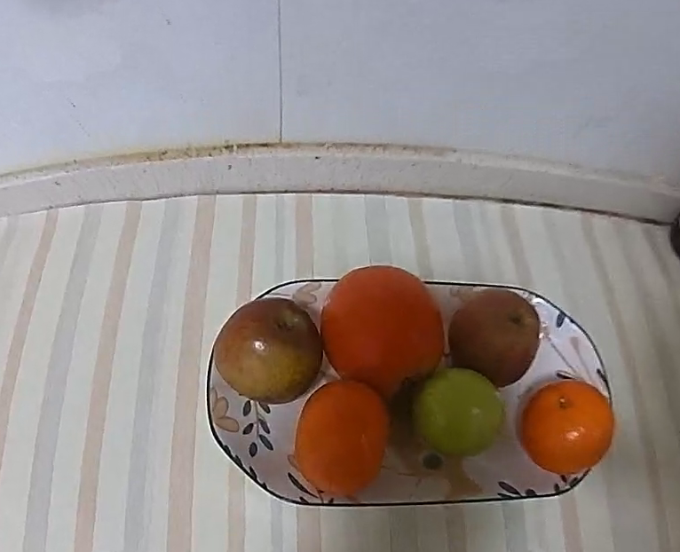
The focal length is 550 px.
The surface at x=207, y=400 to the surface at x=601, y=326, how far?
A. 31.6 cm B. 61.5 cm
A
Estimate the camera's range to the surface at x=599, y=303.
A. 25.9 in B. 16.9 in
B
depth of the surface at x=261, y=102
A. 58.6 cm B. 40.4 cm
B
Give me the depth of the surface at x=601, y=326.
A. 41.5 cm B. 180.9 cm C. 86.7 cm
A
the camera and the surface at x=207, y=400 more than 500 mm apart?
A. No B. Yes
A
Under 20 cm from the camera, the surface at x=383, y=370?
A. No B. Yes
A
